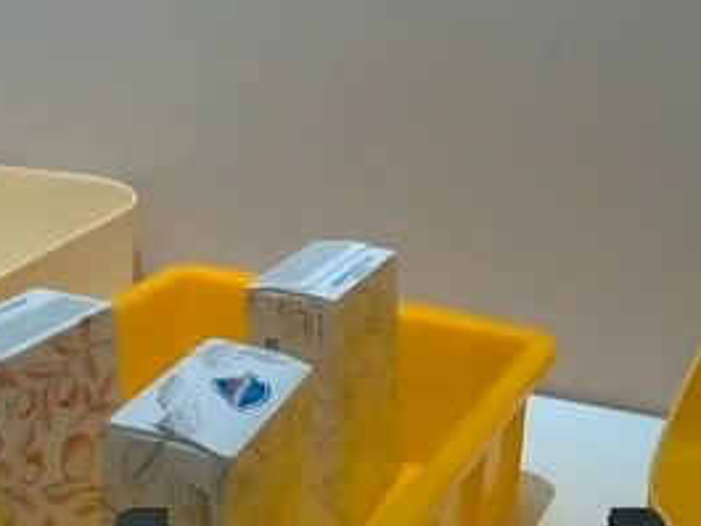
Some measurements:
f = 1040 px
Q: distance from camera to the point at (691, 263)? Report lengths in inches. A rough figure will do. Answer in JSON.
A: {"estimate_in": 19}
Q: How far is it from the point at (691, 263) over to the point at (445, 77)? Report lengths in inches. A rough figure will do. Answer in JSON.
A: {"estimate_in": 6}
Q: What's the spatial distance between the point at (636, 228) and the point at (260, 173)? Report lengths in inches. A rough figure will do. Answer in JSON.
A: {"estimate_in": 8}
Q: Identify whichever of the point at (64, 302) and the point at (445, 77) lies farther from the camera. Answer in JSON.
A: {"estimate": "point at (445, 77)"}
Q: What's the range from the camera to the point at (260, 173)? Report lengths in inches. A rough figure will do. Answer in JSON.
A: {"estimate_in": 22}
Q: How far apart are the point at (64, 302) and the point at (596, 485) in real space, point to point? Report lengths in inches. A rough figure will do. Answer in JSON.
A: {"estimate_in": 9}
